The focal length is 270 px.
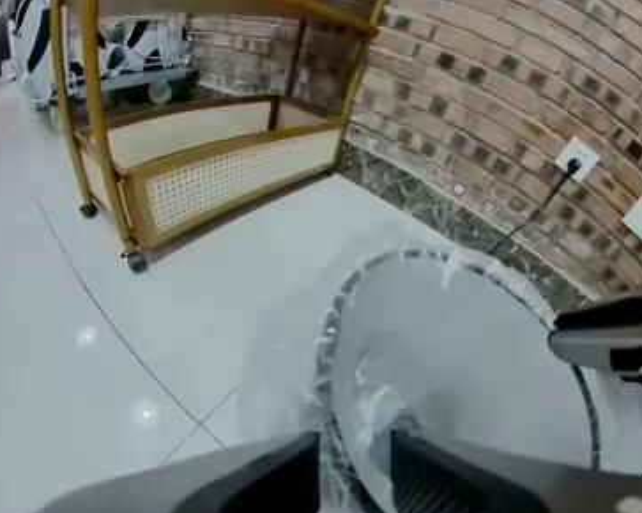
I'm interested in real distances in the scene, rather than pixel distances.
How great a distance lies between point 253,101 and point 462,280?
84.1 centimetres

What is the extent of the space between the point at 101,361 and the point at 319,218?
21.60 inches

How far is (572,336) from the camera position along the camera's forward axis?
0.149 metres

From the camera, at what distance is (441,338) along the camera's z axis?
225mm

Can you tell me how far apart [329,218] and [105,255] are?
515mm

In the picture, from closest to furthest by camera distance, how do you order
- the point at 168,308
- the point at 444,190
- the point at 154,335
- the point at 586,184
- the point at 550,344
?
the point at 550,344
the point at 154,335
the point at 168,308
the point at 586,184
the point at 444,190

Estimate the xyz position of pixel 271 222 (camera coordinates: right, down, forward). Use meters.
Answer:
(-0.117, -0.083, 0.639)

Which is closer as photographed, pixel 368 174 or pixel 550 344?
pixel 550 344

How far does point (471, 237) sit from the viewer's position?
0.734 m

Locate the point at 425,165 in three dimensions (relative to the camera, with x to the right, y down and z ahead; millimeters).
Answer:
(298, -274, 745)

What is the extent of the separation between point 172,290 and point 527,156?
0.852 meters

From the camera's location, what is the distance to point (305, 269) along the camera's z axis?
0.544 metres

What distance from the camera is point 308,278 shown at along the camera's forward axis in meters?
0.531

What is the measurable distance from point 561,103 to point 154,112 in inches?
37.30

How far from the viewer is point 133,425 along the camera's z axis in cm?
27.1

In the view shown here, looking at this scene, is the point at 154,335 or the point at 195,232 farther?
the point at 195,232

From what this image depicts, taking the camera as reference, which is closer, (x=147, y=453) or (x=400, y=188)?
(x=147, y=453)

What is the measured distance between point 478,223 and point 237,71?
1037 mm

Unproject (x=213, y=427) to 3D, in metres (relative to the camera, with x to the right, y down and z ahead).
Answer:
(-0.148, 0.218, 0.296)

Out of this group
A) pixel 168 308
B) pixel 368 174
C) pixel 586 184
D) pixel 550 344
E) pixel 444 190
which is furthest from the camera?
pixel 368 174

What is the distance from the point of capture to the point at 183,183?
443 millimetres

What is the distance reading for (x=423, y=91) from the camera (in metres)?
0.657

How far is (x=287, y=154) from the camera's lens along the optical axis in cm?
63.9
